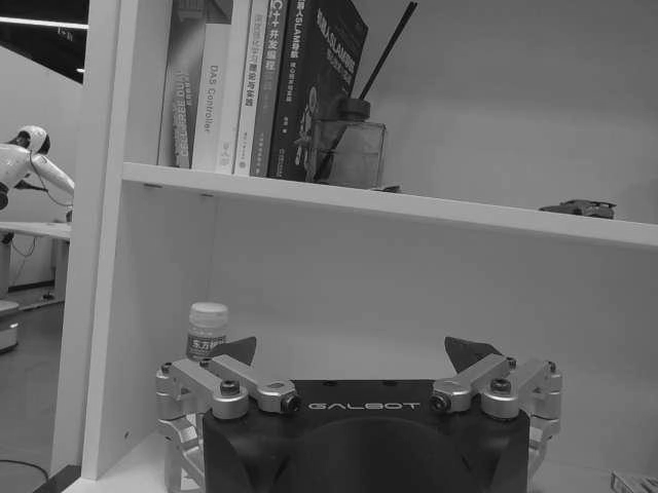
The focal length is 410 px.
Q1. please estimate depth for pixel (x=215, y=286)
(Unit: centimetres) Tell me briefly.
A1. Pixel (x=215, y=286) has a depth from the camera of 65.4 cm.

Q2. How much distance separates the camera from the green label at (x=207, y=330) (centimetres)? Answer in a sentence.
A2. The distance between the lens and the green label at (x=207, y=330) is 43.1 cm.

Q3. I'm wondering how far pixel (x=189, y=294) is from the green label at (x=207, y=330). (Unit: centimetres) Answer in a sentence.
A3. The distance separating the green label at (x=207, y=330) and pixel (x=189, y=294) is roughly 18.1 cm.

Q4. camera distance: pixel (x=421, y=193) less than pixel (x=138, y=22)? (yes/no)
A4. No

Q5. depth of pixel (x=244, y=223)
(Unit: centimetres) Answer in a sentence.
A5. From where the picture was taken, pixel (x=244, y=223) is about 64.2 cm away.

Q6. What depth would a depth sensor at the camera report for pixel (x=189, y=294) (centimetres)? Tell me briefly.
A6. The camera's distance to pixel (x=189, y=294) comes out to 59.5 cm.

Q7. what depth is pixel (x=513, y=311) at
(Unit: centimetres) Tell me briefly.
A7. The camera is separated from pixel (x=513, y=311) by 59.2 cm.

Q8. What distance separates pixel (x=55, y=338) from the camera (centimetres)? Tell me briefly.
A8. The camera sees pixel (x=55, y=338) at a depth of 275.0 cm.

